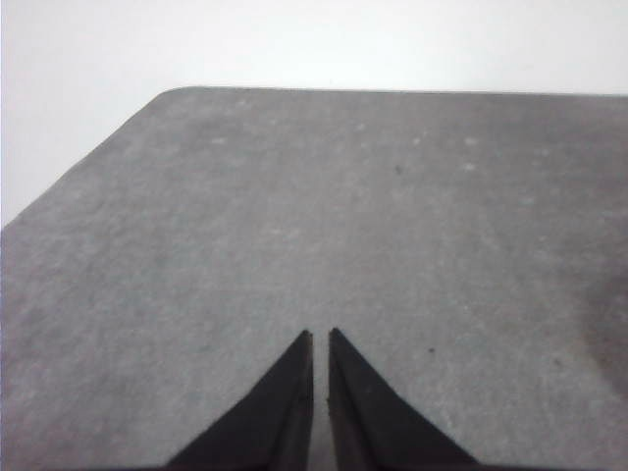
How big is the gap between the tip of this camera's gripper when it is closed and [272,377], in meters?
0.030

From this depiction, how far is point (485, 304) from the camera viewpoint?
1.001ft

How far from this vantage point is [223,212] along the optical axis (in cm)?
40.4

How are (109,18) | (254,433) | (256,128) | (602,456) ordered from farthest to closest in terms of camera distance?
(109,18), (256,128), (602,456), (254,433)

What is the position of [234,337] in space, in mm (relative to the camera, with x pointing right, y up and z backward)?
(-55, -64, -280)

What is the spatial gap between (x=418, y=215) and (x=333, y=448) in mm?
235

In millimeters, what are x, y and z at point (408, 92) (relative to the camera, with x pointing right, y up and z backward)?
(138, 227, -706)

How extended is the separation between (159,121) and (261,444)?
0.596m

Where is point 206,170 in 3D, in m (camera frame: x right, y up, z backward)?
(-0.123, 0.070, -0.476)

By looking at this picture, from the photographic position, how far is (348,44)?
66.9 cm

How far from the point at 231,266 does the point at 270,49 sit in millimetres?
455

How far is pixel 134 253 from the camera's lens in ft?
1.156

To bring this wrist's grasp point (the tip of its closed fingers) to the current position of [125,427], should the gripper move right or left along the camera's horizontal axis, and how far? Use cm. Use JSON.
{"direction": "left", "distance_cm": 10.2}

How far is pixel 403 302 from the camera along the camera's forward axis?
0.307m

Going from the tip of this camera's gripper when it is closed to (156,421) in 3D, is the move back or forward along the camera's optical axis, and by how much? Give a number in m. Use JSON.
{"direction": "forward", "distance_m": 0.109}

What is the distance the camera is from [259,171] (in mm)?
475

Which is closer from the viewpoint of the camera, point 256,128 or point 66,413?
point 66,413

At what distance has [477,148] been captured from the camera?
0.528 metres

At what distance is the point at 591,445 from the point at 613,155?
0.405 meters

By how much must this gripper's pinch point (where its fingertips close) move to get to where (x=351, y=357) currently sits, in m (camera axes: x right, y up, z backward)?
(0.006, 0.001, 0.019)

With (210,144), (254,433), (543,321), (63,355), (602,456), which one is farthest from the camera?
(210,144)

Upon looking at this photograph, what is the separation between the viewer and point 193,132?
565mm

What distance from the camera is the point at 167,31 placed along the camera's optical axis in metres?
0.664

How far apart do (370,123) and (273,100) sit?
0.166m

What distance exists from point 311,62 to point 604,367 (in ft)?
1.884

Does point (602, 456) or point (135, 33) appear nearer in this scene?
point (602, 456)
